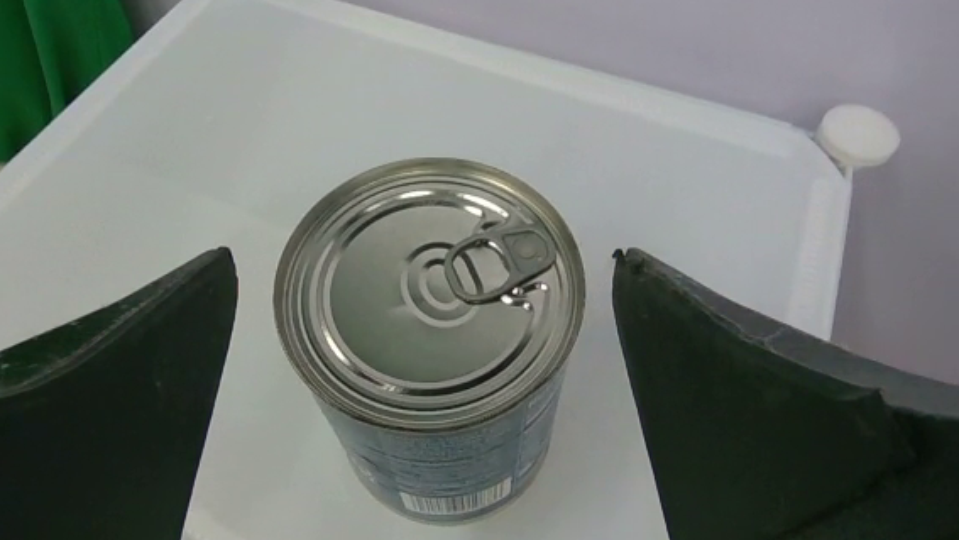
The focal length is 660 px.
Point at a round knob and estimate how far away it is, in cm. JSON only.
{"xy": [856, 134], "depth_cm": 32.7}
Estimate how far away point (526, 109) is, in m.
0.36
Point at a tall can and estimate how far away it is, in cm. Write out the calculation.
Pixel: (432, 276)
Edges: (320, 405), (579, 253)
Apparent size = √((579 - 320)² + (405 - 253)²) = 300 px
True size ≈ 8.1 cm
Distance = focal length × true size / apparent size = 660 × 8.1 / 300 = 17.8 cm
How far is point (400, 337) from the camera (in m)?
0.18
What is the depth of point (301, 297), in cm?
18.3
